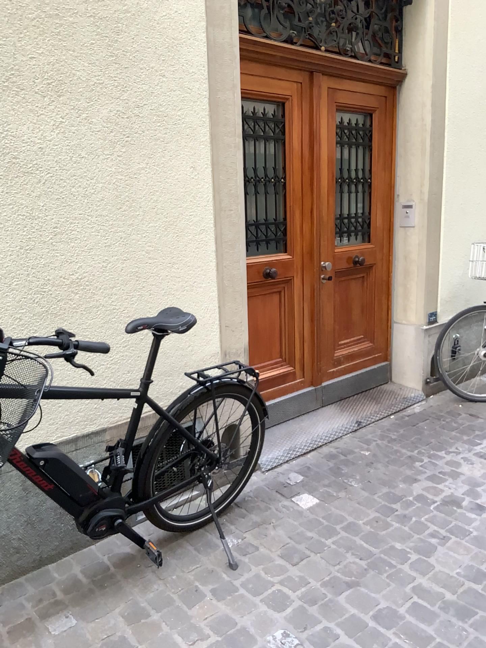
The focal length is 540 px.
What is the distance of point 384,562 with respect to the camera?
2.19 meters

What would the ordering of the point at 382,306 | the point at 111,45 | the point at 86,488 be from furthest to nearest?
the point at 382,306
the point at 111,45
the point at 86,488

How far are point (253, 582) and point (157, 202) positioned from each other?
1592 mm

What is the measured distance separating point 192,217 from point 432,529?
175cm

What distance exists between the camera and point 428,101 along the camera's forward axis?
11.7ft

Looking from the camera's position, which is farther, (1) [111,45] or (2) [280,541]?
(2) [280,541]

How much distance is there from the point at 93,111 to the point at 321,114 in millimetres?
1658

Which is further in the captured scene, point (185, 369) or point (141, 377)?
point (185, 369)

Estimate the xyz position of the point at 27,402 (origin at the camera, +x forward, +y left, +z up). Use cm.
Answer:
(148, 59, -22)

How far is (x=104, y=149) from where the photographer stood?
215 cm

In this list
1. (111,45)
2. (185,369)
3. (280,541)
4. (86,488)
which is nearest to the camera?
(86,488)

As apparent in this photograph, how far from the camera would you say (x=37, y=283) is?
6.74 ft

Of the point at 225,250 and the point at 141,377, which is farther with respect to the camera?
the point at 225,250

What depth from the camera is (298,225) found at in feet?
10.9

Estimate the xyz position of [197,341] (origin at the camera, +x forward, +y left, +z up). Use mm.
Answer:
(2609, 224, -94)

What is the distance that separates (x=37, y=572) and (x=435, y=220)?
323 cm

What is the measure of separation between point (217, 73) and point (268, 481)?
6.58ft

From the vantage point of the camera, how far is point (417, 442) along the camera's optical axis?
3223mm

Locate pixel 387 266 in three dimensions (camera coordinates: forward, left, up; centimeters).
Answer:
(395, -104, 41)

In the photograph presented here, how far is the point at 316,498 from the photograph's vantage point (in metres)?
2.65

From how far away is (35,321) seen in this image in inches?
81.1

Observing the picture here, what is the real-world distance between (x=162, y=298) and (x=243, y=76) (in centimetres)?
135

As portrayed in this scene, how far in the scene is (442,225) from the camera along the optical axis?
3877 mm
